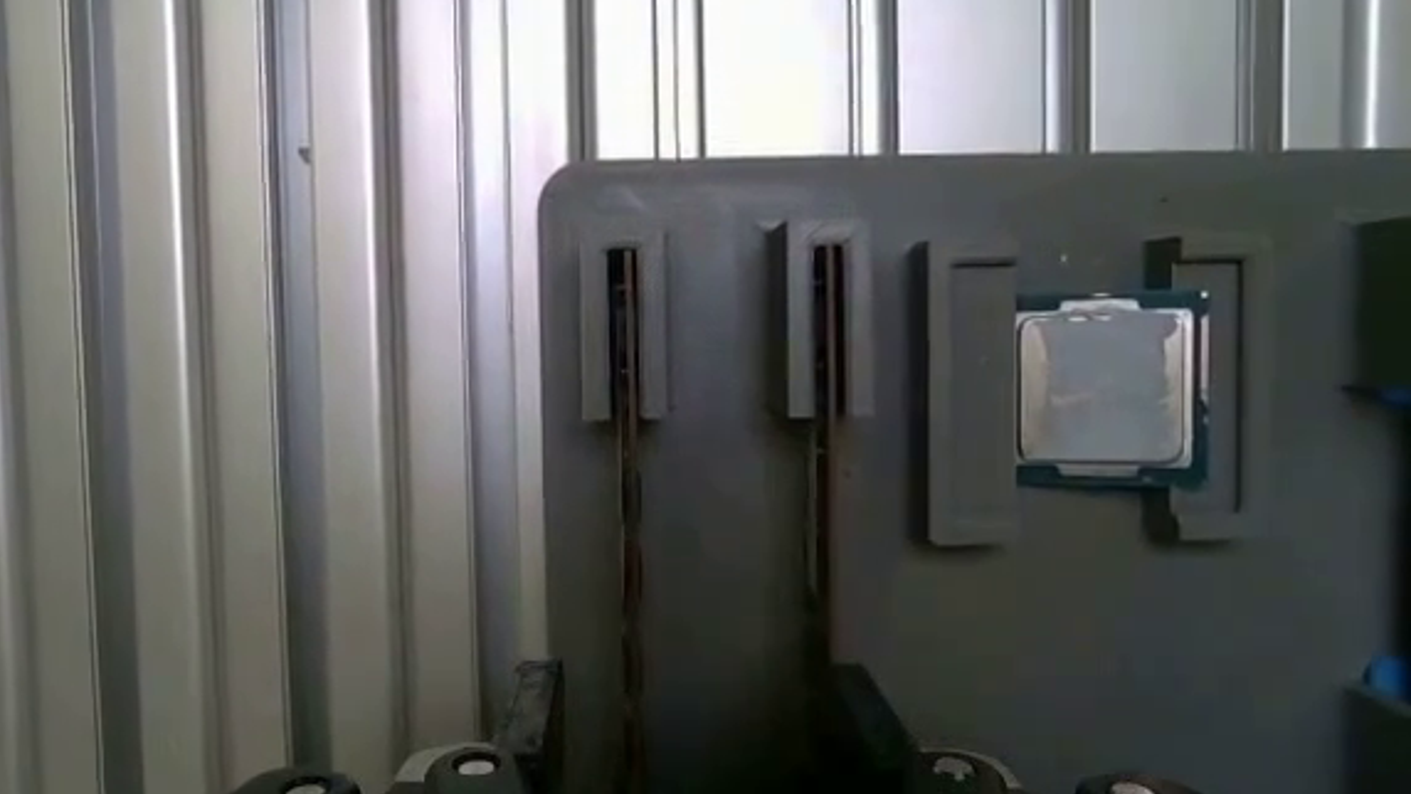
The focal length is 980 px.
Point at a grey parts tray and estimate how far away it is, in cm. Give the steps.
Location: (1057, 632)
Endpoints: (548, 554), (1394, 540)
Size in pixels = sqrt((1394 - 548)**2 + (554 - 540)**2) = 846 px
True size ~ 16.8 cm
Distance from the camera = focal length * true size / size in pixels = 980 * 16.8 / 846 = 19.5 cm
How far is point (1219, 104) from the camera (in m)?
0.194
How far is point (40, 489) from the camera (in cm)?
19.8
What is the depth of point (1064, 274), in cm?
18.9
